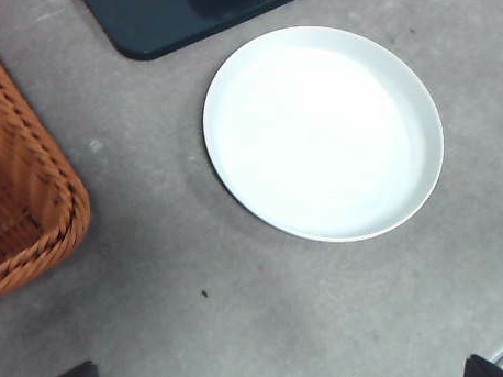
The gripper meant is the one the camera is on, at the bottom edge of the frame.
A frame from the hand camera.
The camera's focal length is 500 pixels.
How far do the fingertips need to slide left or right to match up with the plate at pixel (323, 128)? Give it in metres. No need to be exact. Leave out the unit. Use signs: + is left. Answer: -0.03
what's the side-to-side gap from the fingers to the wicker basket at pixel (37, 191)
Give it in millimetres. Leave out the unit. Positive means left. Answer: +153
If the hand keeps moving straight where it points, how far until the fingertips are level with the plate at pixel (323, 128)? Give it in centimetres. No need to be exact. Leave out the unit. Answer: 30
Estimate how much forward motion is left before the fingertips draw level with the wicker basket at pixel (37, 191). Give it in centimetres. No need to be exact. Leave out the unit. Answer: 20
